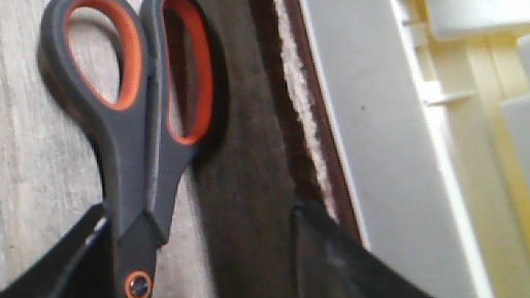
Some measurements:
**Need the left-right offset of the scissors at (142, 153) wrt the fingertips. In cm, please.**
left by 2.5

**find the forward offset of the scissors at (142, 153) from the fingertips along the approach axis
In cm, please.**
7.1

